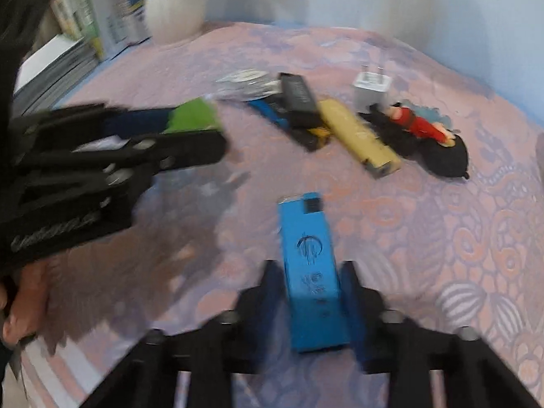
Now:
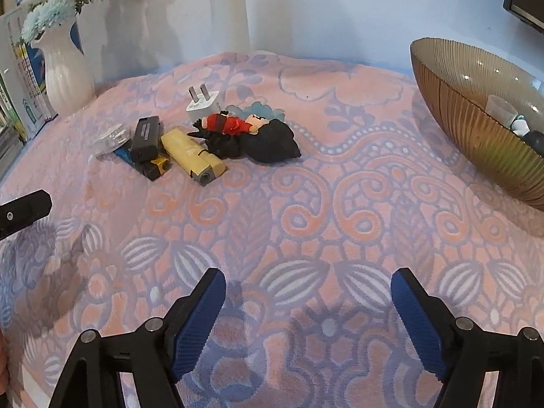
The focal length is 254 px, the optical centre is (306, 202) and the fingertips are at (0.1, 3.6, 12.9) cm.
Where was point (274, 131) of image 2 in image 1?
[460, 147]
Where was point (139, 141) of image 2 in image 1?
[296, 102]
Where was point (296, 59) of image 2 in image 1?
[438, 64]
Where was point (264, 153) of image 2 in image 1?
[443, 166]
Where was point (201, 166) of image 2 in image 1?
[381, 158]
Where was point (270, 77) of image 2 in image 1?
[424, 77]
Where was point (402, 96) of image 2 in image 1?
[528, 140]
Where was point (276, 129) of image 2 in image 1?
[461, 146]
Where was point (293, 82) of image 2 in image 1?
[444, 91]
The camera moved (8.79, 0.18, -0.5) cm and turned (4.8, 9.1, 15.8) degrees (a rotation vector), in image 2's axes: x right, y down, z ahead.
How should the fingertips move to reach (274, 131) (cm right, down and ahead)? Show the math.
Same point in image 1: (460, 147)
Lens distortion: too large to triangulate
Depth by eye ≈ 16.7 cm
Right of the camera ≈ -2.2 cm
Down from the camera ≈ -4.9 cm
Offset = (right, down, depth) − fingertips = (-2.2, -4.9, 16.7) − (0.1, 3.6, 12.9) = (-2.3, -8.5, 3.8) cm
If I closed now, would that point be between the fingertips? no
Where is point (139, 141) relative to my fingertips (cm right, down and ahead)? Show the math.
Same point in image 1: (296, 102)
Lens distortion: too large to triangulate
Depth by eye ≈ 17.2 cm
Right of the camera ≈ -13.7 cm
Down from the camera ≈ -5.0 cm
Offset = (right, down, depth) − fingertips = (-13.7, -5.0, 17.2) − (0.1, 3.6, 12.9) = (-13.8, -8.6, 4.3) cm
If I closed now, would that point be between the fingertips? no
